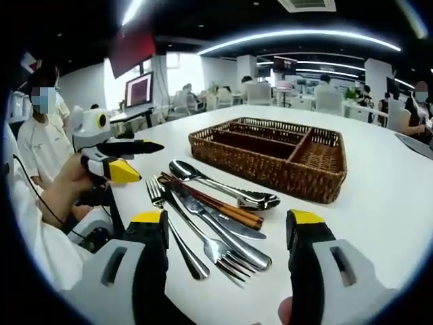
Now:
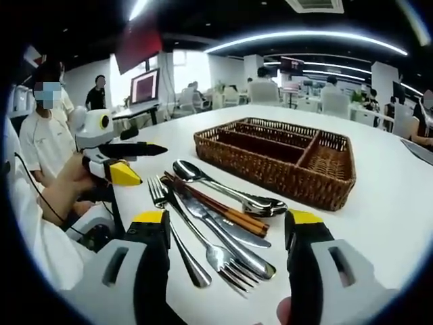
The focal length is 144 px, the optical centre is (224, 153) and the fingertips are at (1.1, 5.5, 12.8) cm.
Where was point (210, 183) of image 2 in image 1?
[206, 181]
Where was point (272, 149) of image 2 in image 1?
[265, 147]
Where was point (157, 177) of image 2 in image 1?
[155, 177]
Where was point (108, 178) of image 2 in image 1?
[107, 176]
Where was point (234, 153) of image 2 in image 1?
[228, 152]
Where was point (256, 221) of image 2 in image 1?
[251, 215]
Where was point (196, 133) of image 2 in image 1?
[191, 133]
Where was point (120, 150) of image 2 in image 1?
[118, 149]
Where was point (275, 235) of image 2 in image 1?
[270, 228]
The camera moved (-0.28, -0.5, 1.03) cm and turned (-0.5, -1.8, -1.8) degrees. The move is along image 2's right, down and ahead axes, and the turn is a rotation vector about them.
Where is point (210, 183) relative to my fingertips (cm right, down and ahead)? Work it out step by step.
In image 1: (206, 181)
Lens distortion: small
Without the rotation = (206, 181) rotated by (0.5, 1.8, 1.8) degrees = (210, 179)
Disparity in y = 179 - 183 = -4 px, too small to triangulate
Depth ≈ 25.1 cm
Right of the camera ≈ -2.4 cm
Down from the camera ≈ 5.4 cm
Offset = (right, down, depth) - fingertips = (-2.4, 5.4, 25.1) - (1.1, 5.5, 12.8) = (-3.5, -0.1, 12.3) cm
Is that point where the fingertips would close? no
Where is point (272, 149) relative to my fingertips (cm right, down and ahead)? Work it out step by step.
In image 1: (265, 147)
Lens distortion: small
Without the rotation = (265, 147) rotated by (0.5, 1.8, 1.8) degrees = (270, 147)
Disparity in x = 270 - 272 = -2 px, too small to triangulate
Depth ≈ 29.8 cm
Right of the camera ≈ 10.3 cm
Down from the camera ≈ -0.7 cm
Offset = (right, down, depth) - fingertips = (10.3, -0.7, 29.8) - (1.1, 5.5, 12.8) = (9.2, -6.2, 17.0) cm
Is that point where the fingertips would close? no
